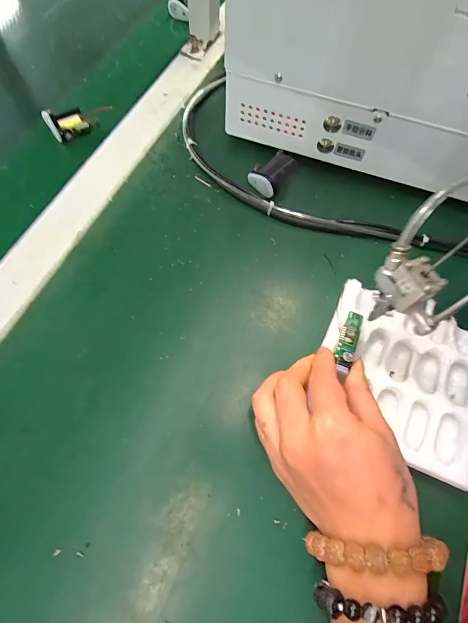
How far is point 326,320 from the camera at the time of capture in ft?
1.070

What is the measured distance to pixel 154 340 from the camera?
30.8 cm

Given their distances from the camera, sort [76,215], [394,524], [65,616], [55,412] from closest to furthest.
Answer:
[394,524], [65,616], [55,412], [76,215]

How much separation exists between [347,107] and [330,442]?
29.5 centimetres

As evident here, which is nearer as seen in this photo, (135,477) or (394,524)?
(394,524)

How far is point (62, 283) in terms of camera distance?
0.328 m

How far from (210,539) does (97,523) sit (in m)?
0.080

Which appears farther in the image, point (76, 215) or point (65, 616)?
point (76, 215)

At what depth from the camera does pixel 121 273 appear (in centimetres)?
33.5

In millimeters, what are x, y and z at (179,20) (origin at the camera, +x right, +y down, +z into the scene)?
(-82, -444, 539)

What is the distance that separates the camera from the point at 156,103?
435 mm

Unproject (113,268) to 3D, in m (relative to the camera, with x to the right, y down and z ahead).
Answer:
(-0.114, -0.041, 0.336)

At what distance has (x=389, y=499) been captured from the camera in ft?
0.657

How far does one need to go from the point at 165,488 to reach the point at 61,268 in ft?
0.710

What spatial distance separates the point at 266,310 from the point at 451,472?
18.5 centimetres

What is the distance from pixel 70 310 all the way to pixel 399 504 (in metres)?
0.289

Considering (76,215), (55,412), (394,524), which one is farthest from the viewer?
(76,215)

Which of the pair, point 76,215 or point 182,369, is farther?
point 76,215

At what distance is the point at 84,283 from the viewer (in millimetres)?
329

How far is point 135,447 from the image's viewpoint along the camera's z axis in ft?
0.885

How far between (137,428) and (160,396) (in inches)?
1.13

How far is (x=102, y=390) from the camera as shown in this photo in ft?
0.939

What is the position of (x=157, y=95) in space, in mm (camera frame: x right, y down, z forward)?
(-95, -268, 438)
